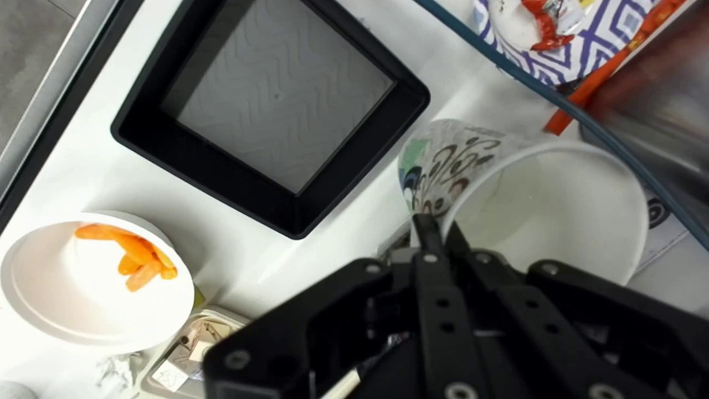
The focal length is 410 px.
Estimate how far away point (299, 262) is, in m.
0.434
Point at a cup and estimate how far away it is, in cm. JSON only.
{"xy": [452, 160], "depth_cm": 18.2}
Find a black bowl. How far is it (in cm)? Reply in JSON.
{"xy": [222, 167], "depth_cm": 34.2}
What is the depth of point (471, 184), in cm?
15.3
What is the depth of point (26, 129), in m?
0.360
